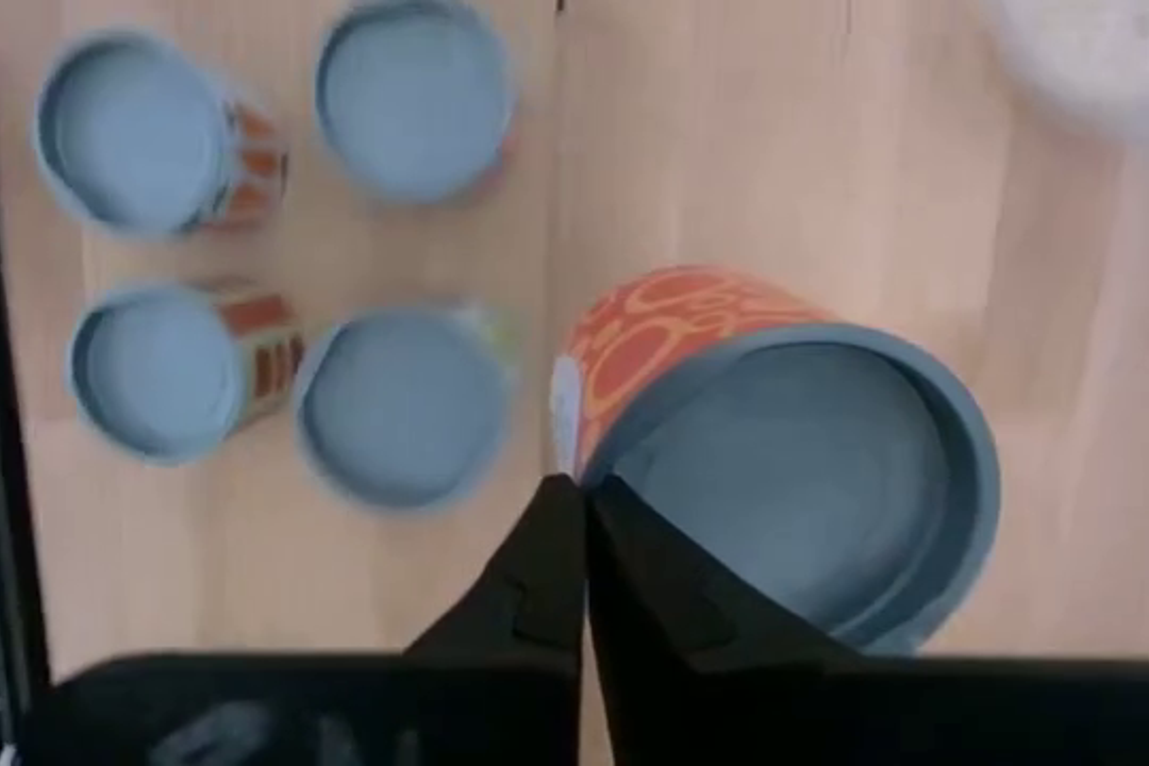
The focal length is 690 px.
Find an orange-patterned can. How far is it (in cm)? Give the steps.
Pixel: (186, 350)
Endpoints: (177, 283), (194, 459)
Size in the image = √((194 - 177)² + (459 - 283)²) = 177 px
Physical size ≈ 6.1 cm
Depth = focal length · physical size / size in the image = 690 · 6.1 / 177 = 23.8 cm
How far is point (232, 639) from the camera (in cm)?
32.0
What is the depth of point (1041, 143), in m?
0.29
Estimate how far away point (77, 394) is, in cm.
24.0
